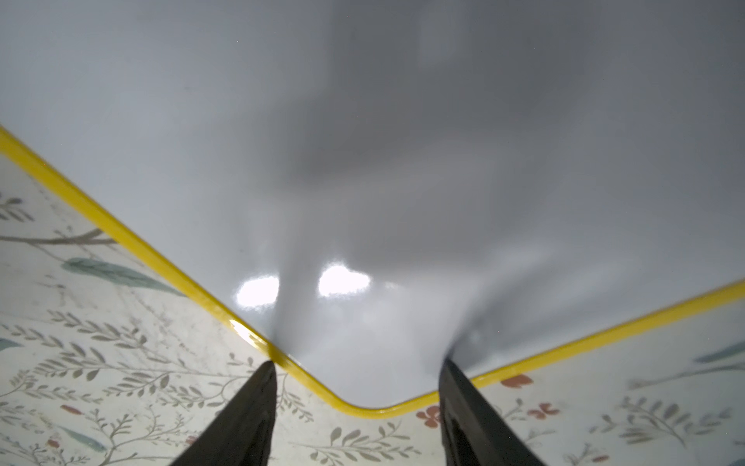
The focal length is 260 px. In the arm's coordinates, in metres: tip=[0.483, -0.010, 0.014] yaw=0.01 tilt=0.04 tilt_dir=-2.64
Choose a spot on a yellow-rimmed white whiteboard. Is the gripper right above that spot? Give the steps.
Yellow-rimmed white whiteboard: at (363, 161)
Going straight down, the gripper lands at: (363, 363)
Gap right in the image ~ -0.001 m
Gap up in the image ~ 0.073 m
Image right, in the arm's axes = (cos(yaw), sin(yaw)) = (cos(0.01), sin(0.01)) = (1.000, 0.010)
Image up, in the arm's axes = (-sin(yaw), cos(yaw)) = (-0.010, 1.000)
Move = gap right * image right + gap up * image up = -0.001 * (1.000, 0.010) + 0.073 * (-0.010, 1.000) = (-0.002, 0.073) m
New position = tip + move = (0.483, -0.010) + (-0.002, 0.073) = (0.481, 0.063) m
Distance to move = sqrt((-0.002)**2 + 0.073**2) = 0.073 m
Lined up (within 0.02 m)? 0.073 >= 0.02, so no
